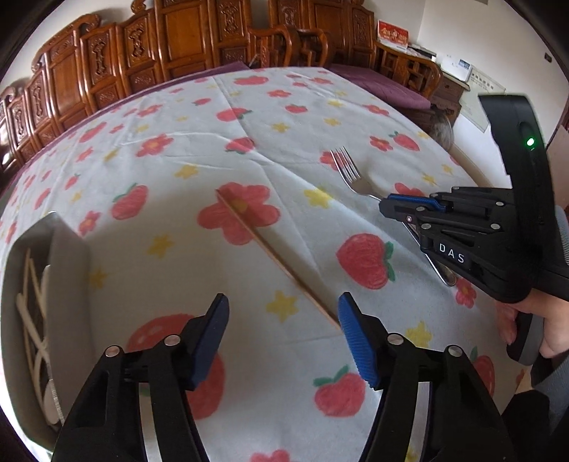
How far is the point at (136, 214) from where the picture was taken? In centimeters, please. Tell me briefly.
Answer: The point at (136, 214) sits 18 cm from the camera.
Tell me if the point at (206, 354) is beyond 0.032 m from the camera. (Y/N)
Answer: Y.
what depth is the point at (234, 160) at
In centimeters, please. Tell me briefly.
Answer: From where the picture was taken, the point at (234, 160) is about 22 cm away.
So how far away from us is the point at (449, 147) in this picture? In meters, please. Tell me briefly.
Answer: Looking through the camera, the point at (449, 147) is about 1.19 m away.
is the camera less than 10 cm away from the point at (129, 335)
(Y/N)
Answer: N.
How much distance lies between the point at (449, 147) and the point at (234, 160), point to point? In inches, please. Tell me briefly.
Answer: The point at (449, 147) and the point at (234, 160) sit about 69 in from each other.
